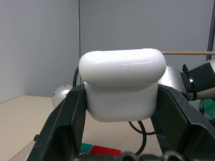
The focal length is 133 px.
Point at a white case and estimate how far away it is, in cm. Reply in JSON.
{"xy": [121, 85], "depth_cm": 7.8}
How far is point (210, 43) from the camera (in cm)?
103.8
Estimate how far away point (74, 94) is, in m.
0.078
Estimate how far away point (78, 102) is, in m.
0.073
